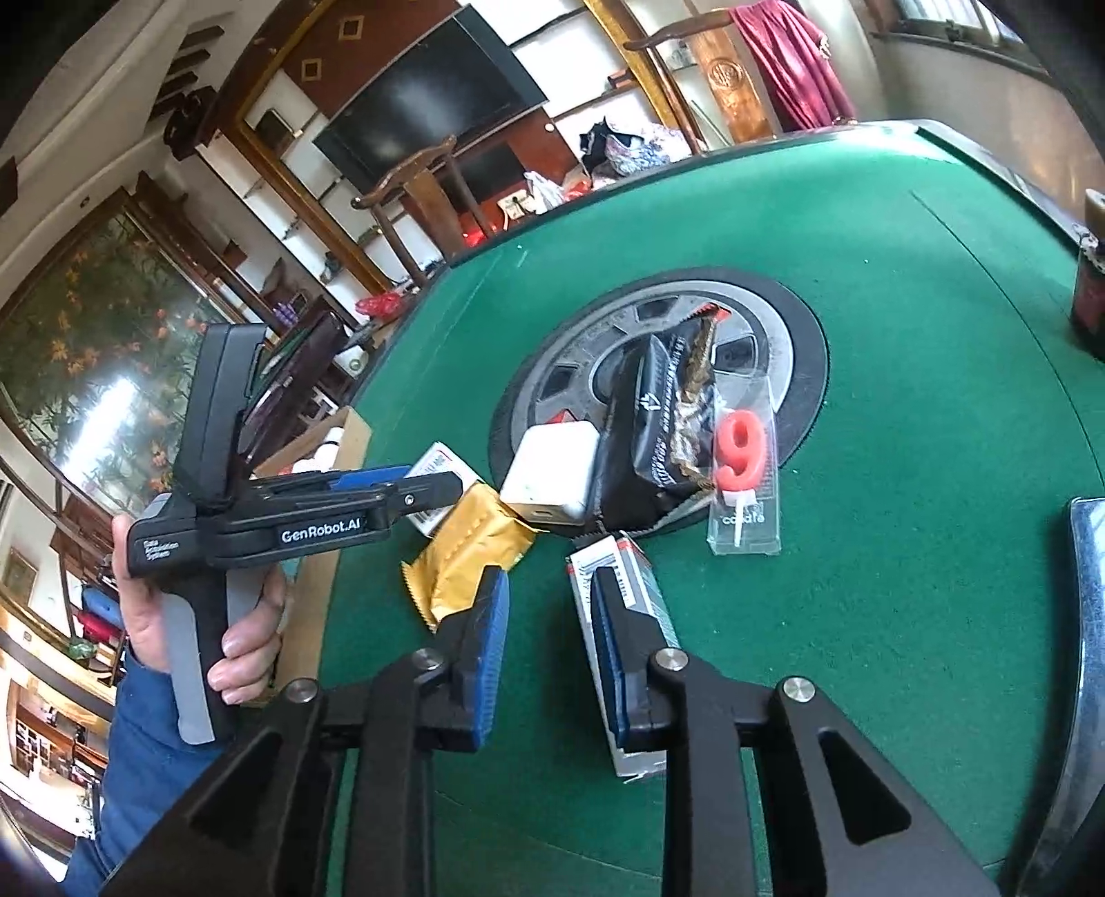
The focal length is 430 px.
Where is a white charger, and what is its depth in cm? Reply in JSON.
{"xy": [546, 487], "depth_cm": 21.1}
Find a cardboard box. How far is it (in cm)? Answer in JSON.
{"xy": [312, 586], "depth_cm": 29.2}
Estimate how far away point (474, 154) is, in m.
1.85
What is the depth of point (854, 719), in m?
0.10
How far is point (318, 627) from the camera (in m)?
0.28
